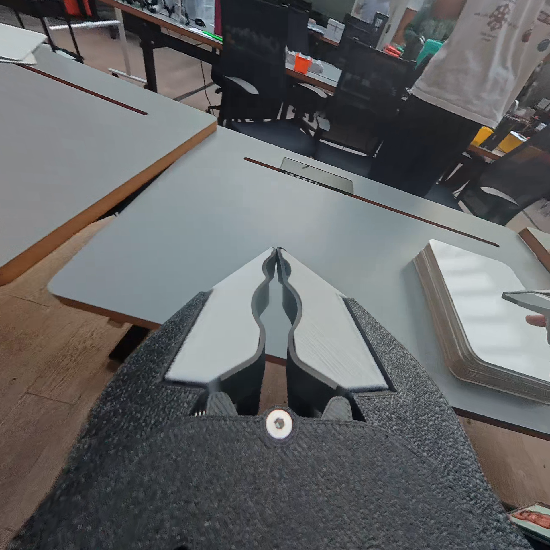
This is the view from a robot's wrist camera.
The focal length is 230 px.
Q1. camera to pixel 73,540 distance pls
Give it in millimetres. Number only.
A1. 37

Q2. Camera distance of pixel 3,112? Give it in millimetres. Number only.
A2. 514

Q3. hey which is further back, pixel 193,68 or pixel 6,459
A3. pixel 193,68

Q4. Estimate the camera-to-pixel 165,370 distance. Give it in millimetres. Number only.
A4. 67

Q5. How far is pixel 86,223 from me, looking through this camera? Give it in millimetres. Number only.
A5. 419

